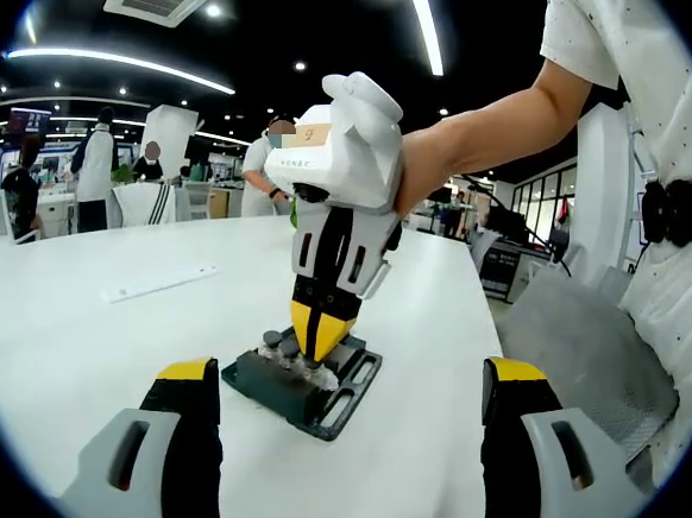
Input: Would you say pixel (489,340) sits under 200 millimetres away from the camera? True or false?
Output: false
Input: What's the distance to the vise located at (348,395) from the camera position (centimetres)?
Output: Close to 24.1 centimetres.
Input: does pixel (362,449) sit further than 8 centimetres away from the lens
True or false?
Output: true
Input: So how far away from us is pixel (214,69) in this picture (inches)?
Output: About 115.8 inches.
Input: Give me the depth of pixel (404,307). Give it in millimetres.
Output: 498 millimetres from the camera.
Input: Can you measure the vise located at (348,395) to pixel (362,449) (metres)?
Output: About 0.072 metres, straight-line.
